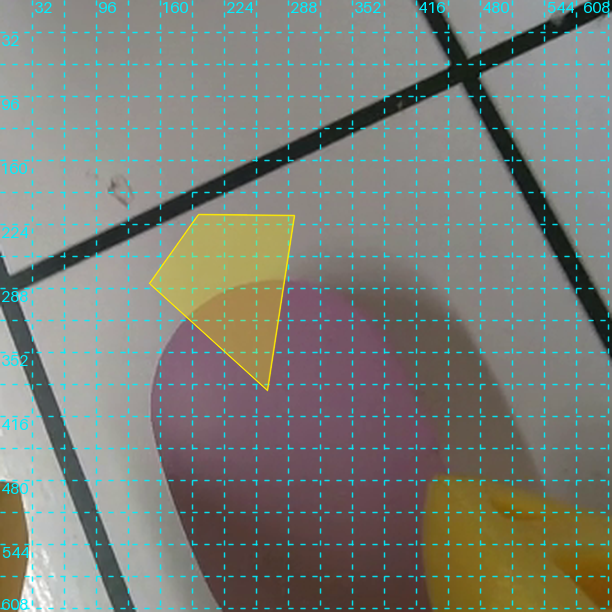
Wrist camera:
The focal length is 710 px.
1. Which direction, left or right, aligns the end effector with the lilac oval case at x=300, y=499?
right
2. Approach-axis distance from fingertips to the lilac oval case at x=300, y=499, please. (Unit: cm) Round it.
1 centimeter
